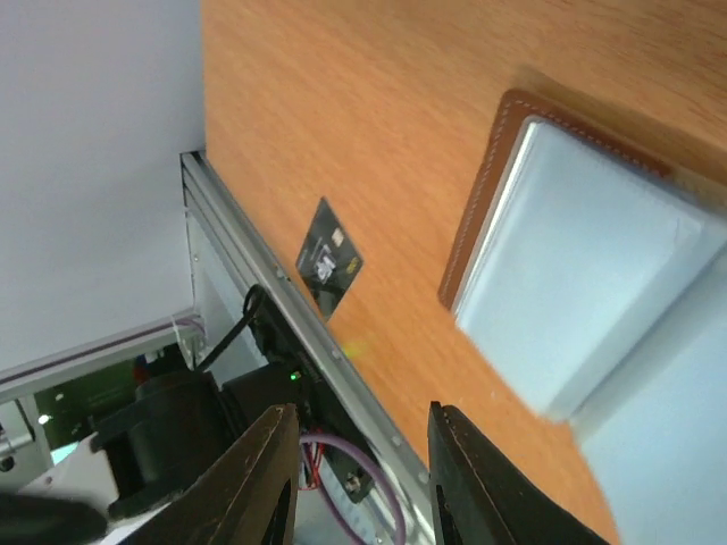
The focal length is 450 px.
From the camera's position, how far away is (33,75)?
39.6 cm

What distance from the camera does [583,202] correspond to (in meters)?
0.13

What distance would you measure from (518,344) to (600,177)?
70 millimetres

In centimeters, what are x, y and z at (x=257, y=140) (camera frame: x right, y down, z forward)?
(-8.0, -10.0, 34.6)

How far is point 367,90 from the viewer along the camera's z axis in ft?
0.72

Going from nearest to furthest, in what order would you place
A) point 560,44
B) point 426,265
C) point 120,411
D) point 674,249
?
point 674,249 < point 560,44 < point 426,265 < point 120,411

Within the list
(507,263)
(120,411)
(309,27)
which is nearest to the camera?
(507,263)

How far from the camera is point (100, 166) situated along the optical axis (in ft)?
1.59

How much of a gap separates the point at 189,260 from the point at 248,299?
278mm

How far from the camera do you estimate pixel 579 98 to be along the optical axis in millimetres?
136

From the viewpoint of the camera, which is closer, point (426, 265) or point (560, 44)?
point (560, 44)

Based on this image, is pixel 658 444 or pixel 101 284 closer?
pixel 658 444

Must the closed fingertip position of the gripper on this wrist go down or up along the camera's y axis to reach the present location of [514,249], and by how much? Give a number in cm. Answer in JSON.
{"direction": "up", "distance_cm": 4.1}

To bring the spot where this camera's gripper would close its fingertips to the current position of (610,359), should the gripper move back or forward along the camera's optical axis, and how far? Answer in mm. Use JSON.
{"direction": "forward", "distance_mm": 43}

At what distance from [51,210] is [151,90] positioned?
0.18 m

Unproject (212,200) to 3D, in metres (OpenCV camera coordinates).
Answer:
(-0.157, -0.074, 0.477)

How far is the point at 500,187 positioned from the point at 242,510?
133 mm

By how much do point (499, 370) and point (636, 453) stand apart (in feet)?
0.18

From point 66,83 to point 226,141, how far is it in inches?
6.56

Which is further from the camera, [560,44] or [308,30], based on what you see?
[308,30]

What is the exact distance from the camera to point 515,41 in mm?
148

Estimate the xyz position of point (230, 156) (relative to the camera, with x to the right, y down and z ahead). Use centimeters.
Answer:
(-11.8, -10.3, 40.4)

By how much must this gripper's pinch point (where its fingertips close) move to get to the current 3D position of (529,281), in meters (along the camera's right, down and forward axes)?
(0.059, -0.030, 0.060)

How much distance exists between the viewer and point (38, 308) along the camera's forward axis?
566 mm

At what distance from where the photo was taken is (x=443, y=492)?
0.08m

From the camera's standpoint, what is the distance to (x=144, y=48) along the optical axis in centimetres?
42.9

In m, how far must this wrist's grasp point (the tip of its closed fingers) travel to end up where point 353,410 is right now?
0.24
